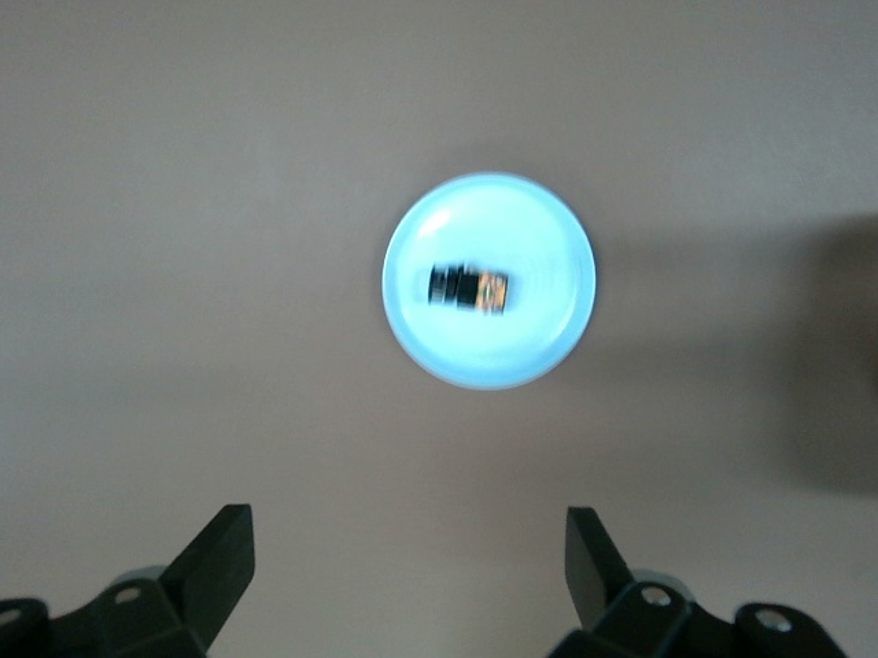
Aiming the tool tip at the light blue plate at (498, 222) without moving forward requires 5.8 cm to the right and 13.3 cm up.
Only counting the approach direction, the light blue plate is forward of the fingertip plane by 31.1 cm.
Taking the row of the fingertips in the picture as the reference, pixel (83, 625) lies below it.
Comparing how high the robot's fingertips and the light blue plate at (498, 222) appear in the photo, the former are lower.
